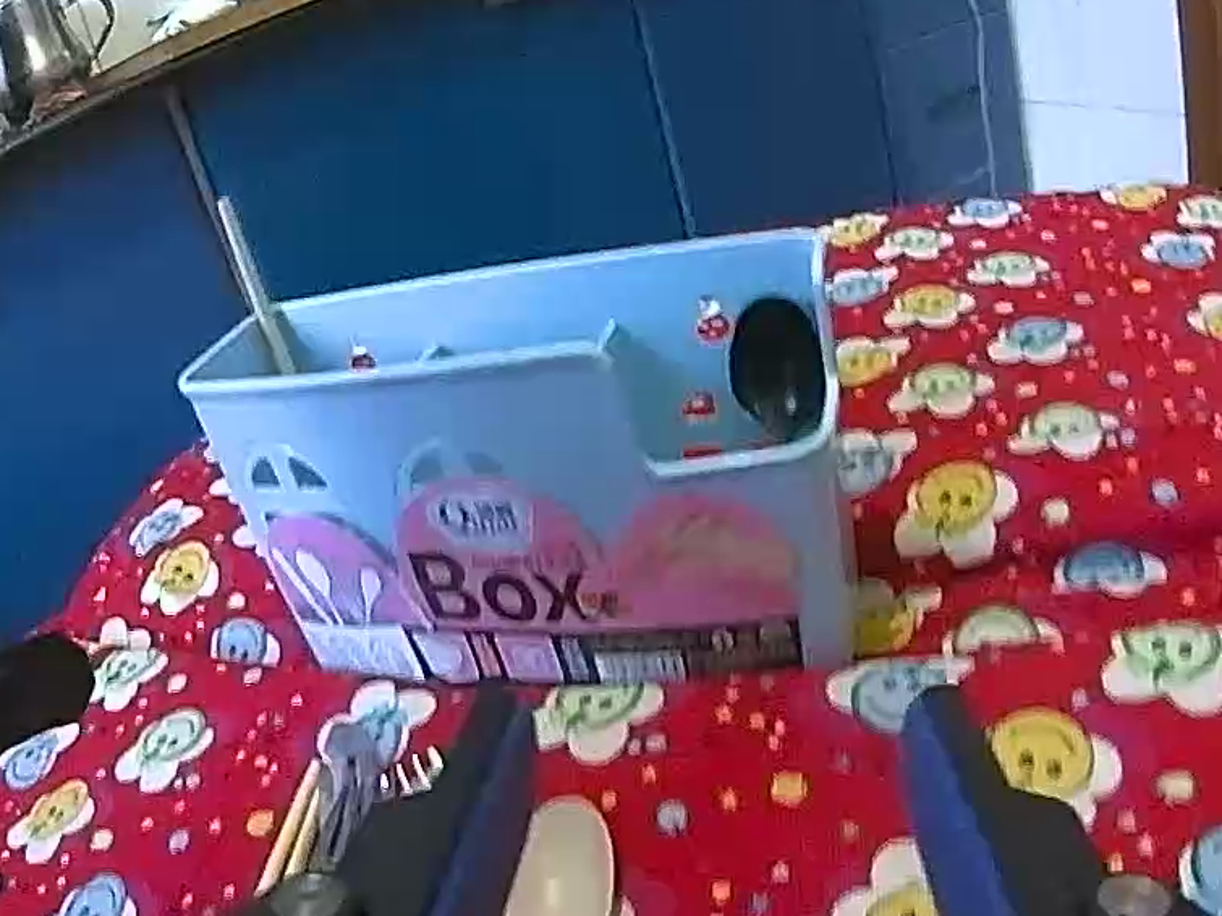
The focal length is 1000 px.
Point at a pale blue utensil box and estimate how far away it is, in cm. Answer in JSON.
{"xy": [509, 471], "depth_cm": 25.3}
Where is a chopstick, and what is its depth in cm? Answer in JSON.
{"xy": [292, 845], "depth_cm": 25.2}
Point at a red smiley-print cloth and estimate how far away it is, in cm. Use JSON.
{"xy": [1146, 508], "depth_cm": 29.7}
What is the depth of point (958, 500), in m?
0.318
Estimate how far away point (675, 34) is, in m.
0.979
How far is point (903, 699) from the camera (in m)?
0.254
